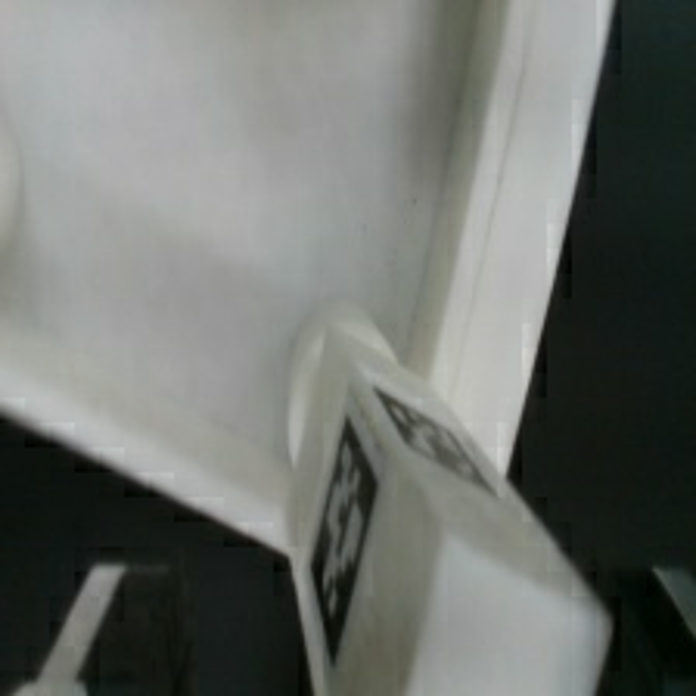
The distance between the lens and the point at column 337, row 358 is 10 cm.
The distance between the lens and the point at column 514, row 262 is 14 cm.
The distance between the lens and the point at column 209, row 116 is 14 cm.
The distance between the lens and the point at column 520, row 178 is 13 cm.
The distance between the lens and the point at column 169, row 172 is 14 cm.
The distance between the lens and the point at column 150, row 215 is 14 cm.
